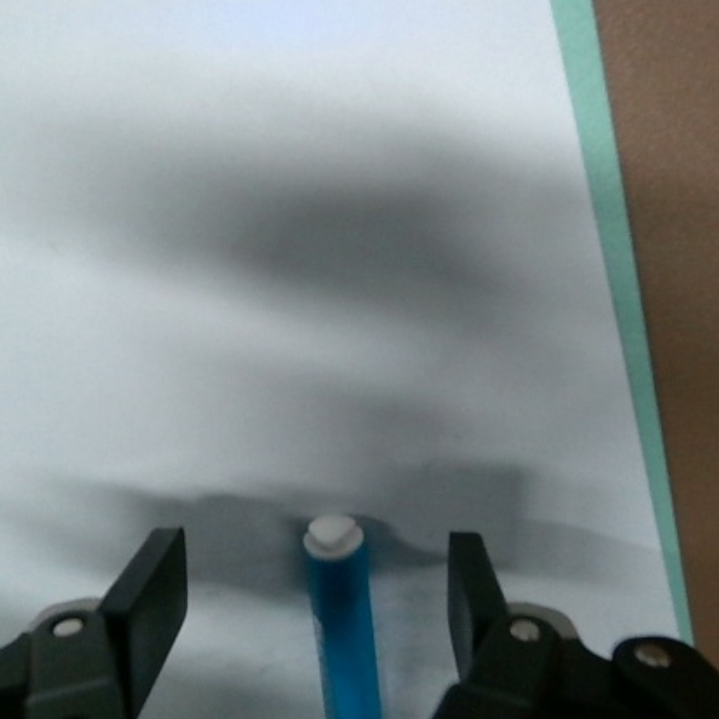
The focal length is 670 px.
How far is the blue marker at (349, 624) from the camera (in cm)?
17.6
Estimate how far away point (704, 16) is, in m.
0.14
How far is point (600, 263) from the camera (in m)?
0.16
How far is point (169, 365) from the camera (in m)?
0.17
